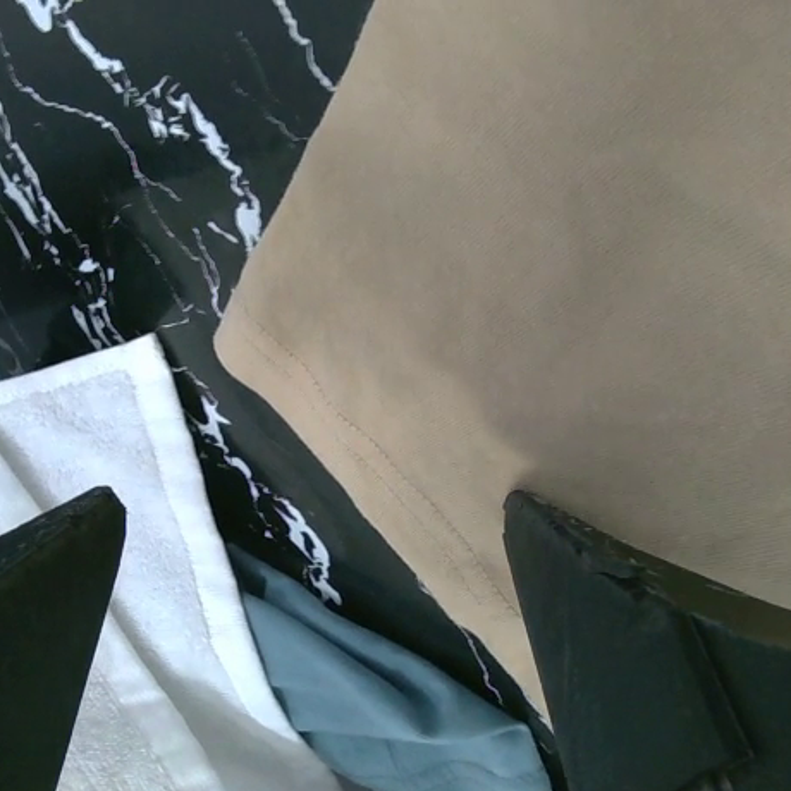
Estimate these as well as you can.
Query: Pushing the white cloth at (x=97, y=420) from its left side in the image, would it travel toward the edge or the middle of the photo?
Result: The middle.
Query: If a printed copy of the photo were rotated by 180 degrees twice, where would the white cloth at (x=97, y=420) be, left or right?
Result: Left.
